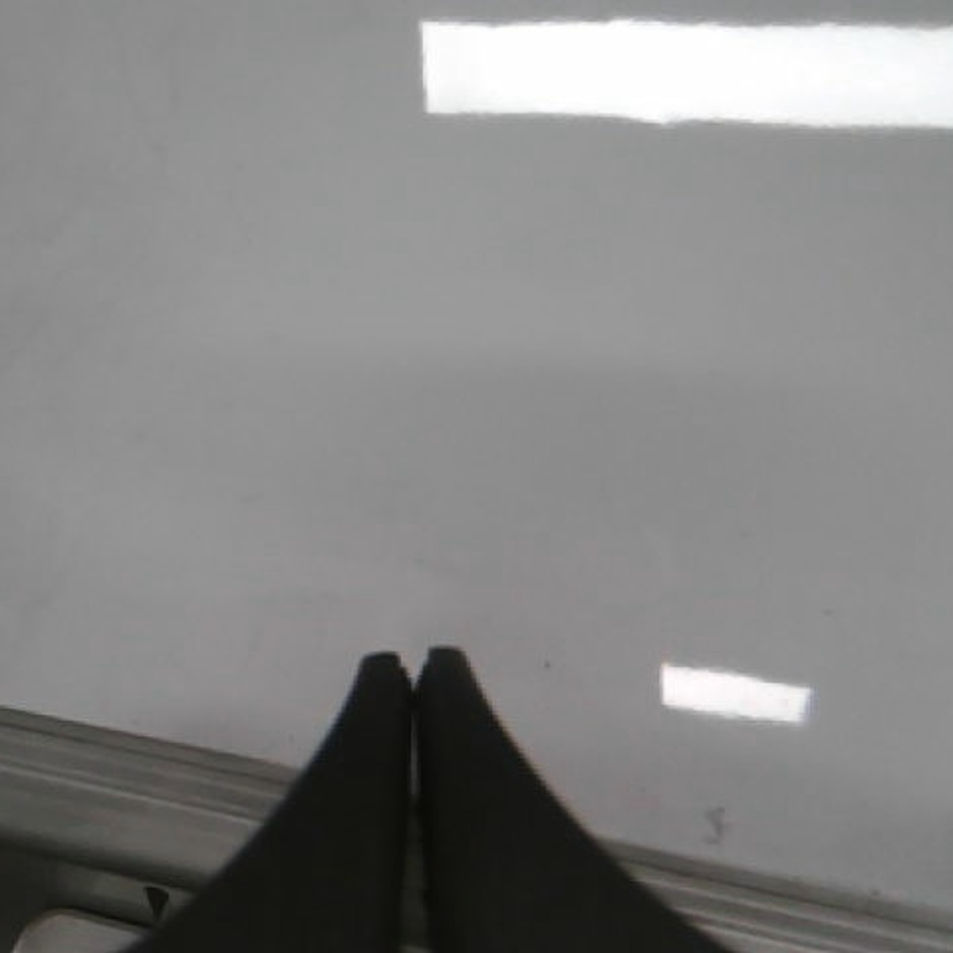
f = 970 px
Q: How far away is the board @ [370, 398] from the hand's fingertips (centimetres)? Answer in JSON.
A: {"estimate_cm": 6.8}
